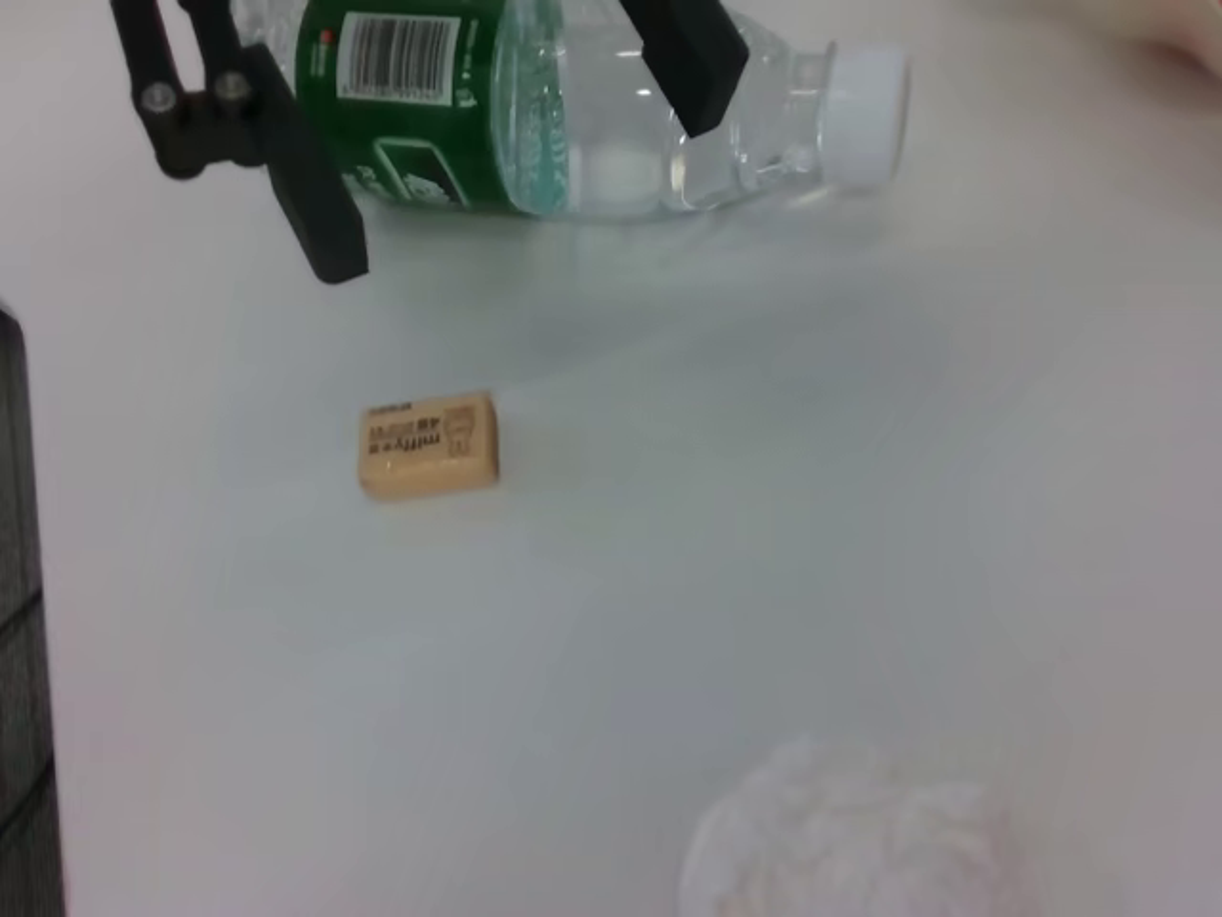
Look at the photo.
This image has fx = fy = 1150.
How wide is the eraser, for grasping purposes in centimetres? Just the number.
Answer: 2.3
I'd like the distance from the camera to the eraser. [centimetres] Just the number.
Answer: 27.6
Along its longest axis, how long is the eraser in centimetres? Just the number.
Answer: 3.4
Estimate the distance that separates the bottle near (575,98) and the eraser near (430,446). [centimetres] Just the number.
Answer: 9.3
